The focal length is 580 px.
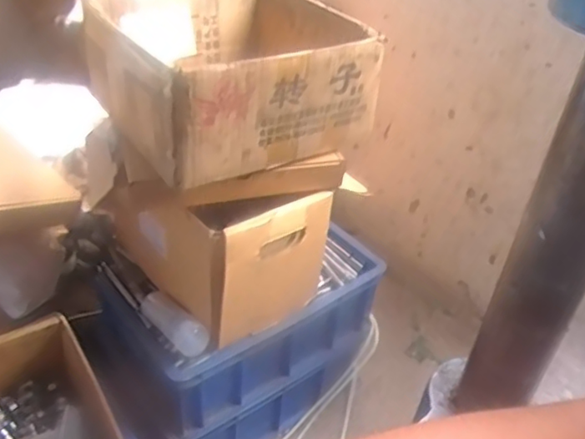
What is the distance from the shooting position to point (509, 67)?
40.74 inches

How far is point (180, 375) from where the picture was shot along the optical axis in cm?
74.9

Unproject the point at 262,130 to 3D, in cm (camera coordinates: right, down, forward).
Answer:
(-3.3, -9.9, 65.3)

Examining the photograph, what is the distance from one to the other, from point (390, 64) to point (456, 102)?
0.538ft

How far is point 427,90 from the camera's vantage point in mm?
1167

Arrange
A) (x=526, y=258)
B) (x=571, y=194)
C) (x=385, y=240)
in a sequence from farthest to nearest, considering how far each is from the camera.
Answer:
1. (x=385, y=240)
2. (x=526, y=258)
3. (x=571, y=194)

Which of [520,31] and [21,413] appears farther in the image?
[520,31]

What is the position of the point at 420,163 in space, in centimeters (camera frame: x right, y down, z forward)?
(27.7, -12.2, 126.1)

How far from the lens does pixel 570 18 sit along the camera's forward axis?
0.333 meters

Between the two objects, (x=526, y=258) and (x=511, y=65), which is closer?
(x=526, y=258)

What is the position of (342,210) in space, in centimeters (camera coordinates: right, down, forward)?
(12.0, -2.1, 139.6)

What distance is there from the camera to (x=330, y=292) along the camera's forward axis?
2.934 ft

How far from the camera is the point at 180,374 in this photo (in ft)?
2.456

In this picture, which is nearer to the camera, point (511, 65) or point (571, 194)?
point (571, 194)

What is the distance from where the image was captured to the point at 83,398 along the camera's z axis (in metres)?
0.845

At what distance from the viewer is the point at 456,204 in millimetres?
1220

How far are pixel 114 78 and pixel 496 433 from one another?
0.620m

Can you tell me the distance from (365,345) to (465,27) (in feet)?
1.969

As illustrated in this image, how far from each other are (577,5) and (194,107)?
0.366m

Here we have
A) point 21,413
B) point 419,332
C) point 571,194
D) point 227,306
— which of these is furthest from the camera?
point 419,332

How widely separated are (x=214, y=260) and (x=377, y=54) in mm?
314

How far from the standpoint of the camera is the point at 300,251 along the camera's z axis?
30.57 inches

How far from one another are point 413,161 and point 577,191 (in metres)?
0.884
